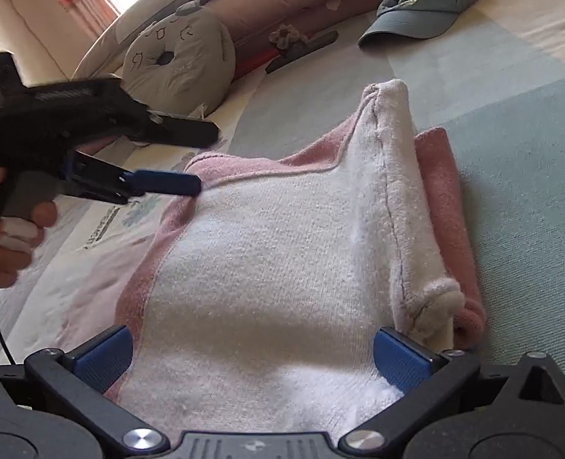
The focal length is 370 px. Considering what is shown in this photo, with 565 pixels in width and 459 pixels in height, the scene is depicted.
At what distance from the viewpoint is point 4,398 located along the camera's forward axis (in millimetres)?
57

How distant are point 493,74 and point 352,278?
0.281 m

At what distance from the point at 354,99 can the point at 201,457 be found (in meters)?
0.424

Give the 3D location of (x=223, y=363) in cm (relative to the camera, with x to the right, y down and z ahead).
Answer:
(-2.9, 6.7, 17.9)

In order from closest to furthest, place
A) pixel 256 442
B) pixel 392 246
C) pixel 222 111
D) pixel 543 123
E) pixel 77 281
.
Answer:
pixel 256 442 < pixel 392 246 < pixel 543 123 < pixel 77 281 < pixel 222 111

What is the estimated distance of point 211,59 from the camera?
0.708 m

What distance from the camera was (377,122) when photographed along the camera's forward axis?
212 mm

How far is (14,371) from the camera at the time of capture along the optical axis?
0.242ft

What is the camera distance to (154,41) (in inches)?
31.26

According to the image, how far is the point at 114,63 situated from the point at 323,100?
0.861 metres

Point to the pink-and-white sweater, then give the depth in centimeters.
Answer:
[278,260], 20.6 centimeters

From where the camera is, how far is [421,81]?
37.1 centimetres

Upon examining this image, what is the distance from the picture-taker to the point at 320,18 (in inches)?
31.09

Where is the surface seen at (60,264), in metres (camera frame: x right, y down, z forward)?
(-0.359, 0.054, 0.536)

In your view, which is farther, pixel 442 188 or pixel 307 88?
pixel 307 88

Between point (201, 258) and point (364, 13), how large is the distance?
0.793 metres

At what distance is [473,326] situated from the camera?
0.471ft

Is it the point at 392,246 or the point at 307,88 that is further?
the point at 307,88
